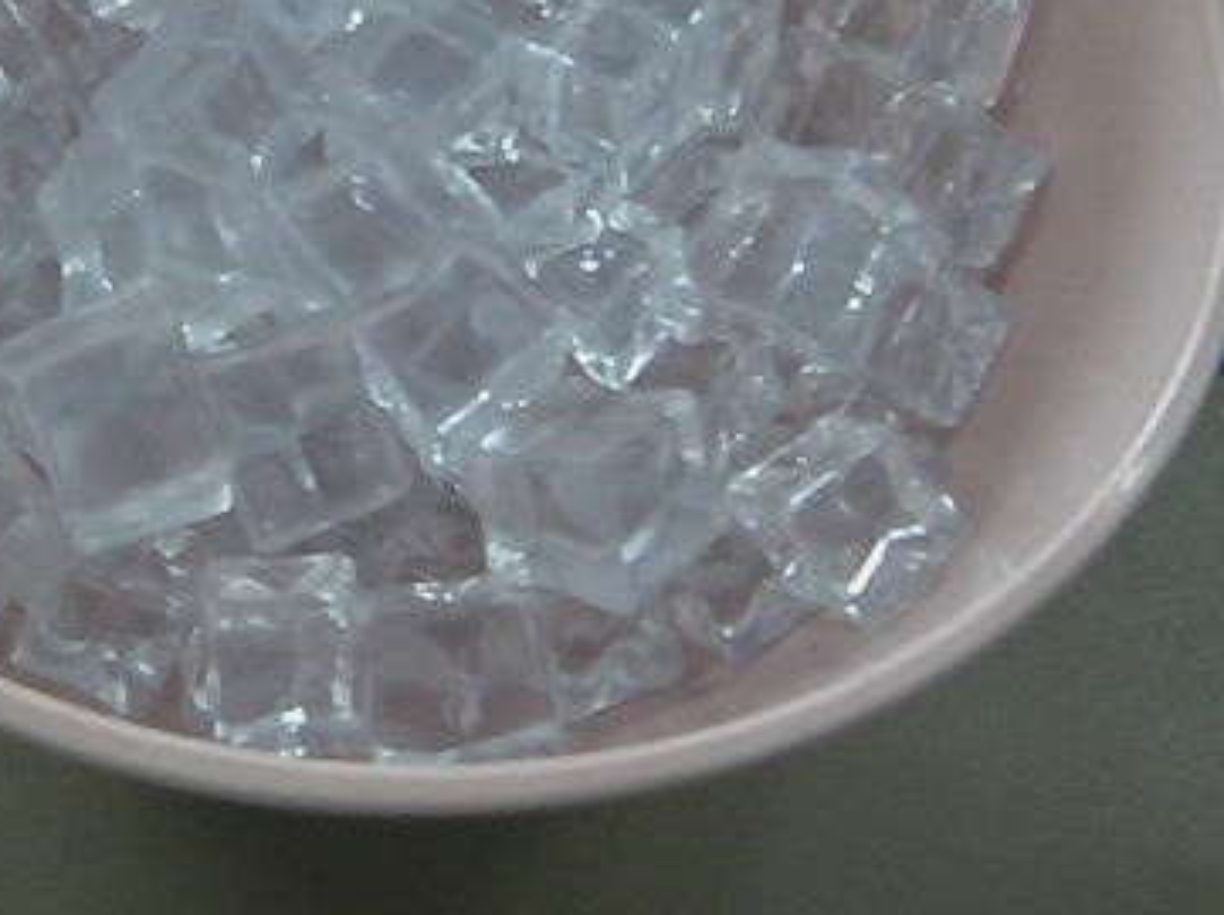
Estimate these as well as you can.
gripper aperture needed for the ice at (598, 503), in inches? 1.1
